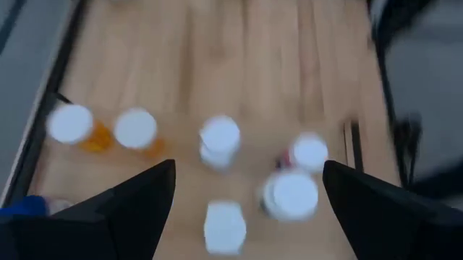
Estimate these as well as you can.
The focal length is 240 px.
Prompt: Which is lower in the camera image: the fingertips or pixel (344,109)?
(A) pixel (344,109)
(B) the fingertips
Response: B

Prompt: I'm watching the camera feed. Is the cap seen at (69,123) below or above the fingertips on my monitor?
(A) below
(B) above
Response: B

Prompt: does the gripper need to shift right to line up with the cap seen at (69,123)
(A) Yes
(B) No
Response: B

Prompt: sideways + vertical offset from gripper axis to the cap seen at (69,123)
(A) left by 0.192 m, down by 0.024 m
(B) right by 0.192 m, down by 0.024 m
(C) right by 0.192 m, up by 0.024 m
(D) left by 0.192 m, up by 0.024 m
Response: A

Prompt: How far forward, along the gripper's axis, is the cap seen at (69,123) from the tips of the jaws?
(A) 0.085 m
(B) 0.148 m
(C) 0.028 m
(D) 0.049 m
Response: B

